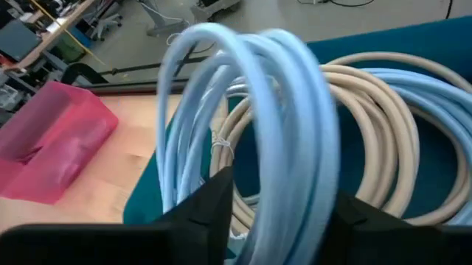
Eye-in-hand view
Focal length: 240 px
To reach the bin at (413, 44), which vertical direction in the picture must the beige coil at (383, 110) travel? up
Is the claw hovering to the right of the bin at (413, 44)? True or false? false
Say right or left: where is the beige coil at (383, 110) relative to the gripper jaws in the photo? right
